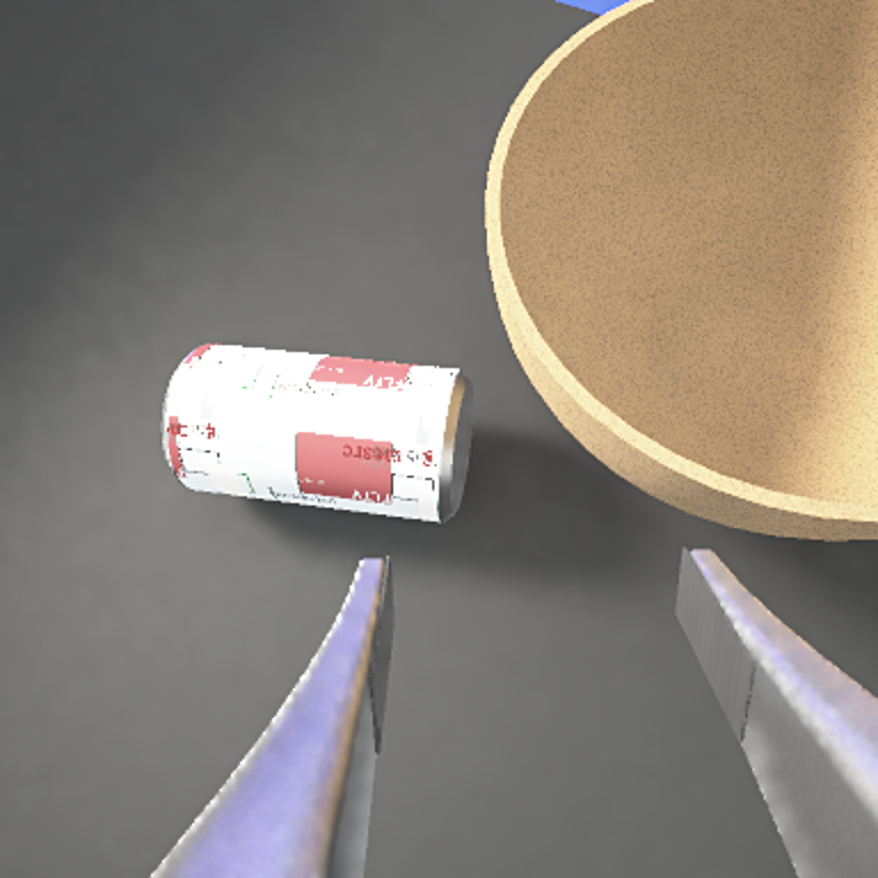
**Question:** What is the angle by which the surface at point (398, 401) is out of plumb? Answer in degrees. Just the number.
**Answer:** 82

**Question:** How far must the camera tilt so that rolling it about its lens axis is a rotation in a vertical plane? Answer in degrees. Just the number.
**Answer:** 67

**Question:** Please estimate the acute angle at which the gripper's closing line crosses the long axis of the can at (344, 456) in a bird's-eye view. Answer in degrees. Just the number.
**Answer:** 10

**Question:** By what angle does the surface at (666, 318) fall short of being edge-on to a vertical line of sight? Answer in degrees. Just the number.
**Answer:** 89

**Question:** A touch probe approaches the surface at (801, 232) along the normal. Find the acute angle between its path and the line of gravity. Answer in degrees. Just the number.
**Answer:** 37

